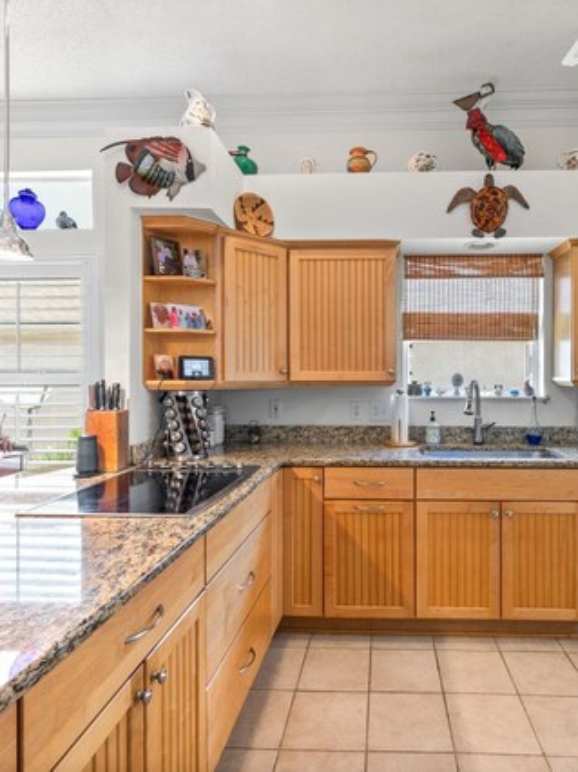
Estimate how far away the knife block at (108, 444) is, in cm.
248.2
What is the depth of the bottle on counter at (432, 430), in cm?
350.2
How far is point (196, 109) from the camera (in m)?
2.797
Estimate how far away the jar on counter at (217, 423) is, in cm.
333.4
